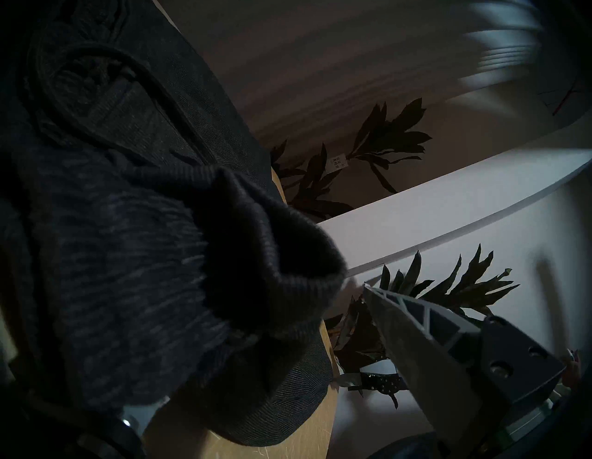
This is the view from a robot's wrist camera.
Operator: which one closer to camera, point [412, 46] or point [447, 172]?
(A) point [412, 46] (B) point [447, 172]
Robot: A
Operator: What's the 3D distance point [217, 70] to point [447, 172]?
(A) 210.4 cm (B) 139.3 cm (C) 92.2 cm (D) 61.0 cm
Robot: B
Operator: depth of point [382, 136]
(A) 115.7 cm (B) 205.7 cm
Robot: A
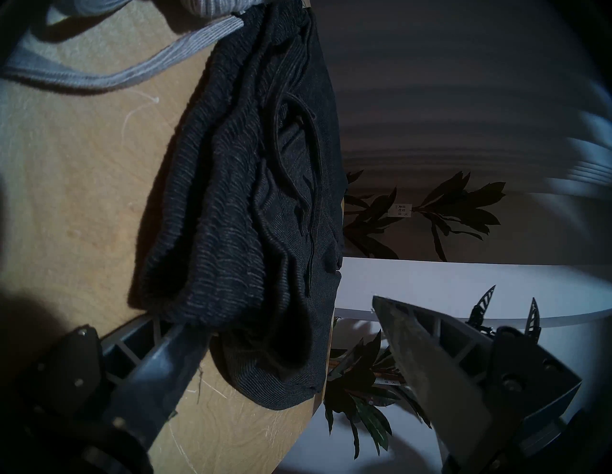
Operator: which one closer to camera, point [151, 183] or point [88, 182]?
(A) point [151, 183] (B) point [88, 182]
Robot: B
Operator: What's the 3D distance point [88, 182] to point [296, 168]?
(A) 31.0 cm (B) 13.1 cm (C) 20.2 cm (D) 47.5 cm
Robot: B
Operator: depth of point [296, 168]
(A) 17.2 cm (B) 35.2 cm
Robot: A
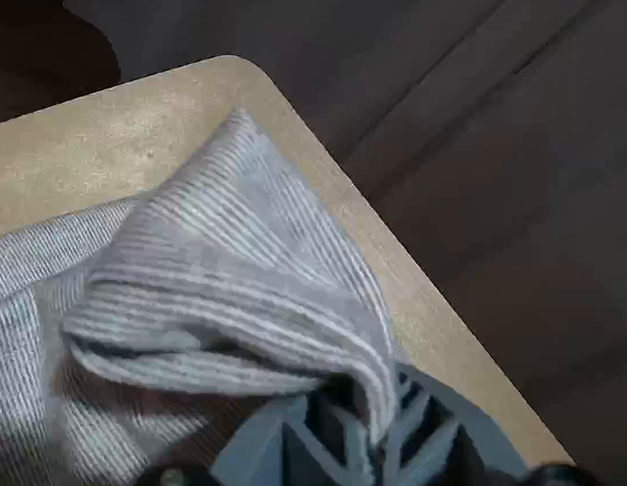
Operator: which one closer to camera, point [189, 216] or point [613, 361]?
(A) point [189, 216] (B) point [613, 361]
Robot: A
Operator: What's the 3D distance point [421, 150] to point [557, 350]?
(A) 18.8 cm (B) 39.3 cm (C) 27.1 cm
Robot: B
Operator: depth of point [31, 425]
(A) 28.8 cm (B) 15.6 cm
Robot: B
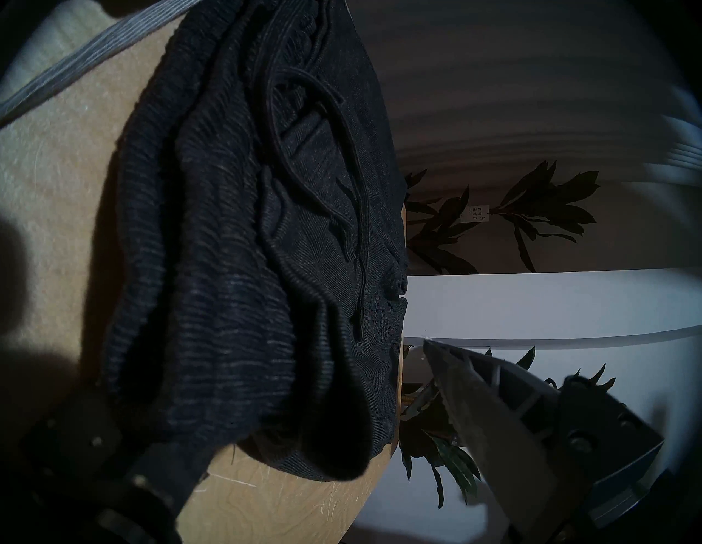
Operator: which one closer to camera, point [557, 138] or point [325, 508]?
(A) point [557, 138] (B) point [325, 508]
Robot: B
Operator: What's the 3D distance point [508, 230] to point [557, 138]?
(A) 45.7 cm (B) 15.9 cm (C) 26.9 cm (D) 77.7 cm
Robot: A
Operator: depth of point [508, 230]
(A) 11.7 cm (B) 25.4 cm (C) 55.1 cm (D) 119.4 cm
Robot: D
